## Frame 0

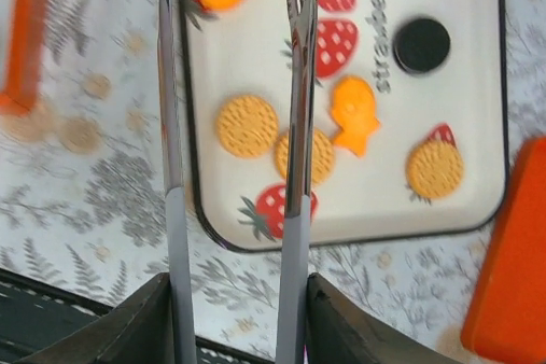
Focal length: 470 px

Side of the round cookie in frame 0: right.
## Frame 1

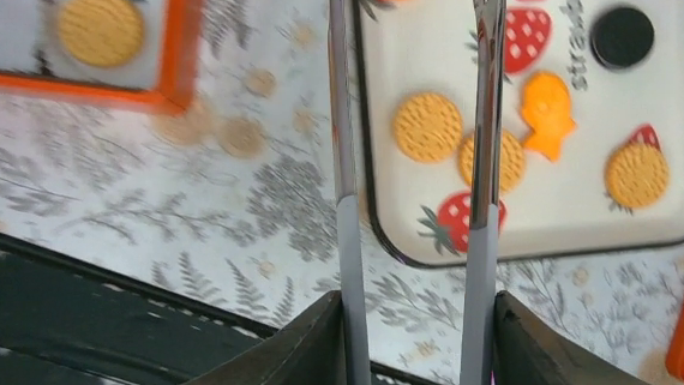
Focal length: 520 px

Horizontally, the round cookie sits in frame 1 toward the right.
